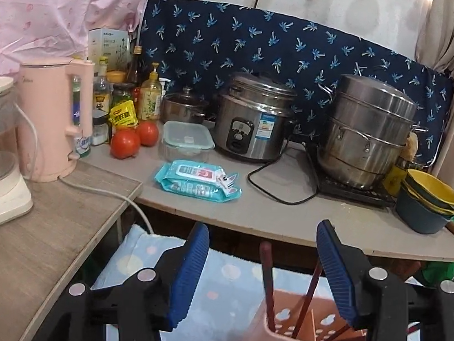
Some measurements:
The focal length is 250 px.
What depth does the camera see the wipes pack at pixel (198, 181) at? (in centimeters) Approx. 55.3cm.
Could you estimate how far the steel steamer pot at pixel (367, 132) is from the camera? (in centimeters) Approx. 66.4cm.
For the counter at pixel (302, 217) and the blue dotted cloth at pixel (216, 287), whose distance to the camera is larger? The counter.
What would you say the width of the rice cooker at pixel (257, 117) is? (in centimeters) Approx. 22.0cm.
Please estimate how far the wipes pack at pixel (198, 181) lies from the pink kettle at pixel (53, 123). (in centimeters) Approx. 34.5cm.
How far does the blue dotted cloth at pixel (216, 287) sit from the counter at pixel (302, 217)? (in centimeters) Approx. 30.0cm.
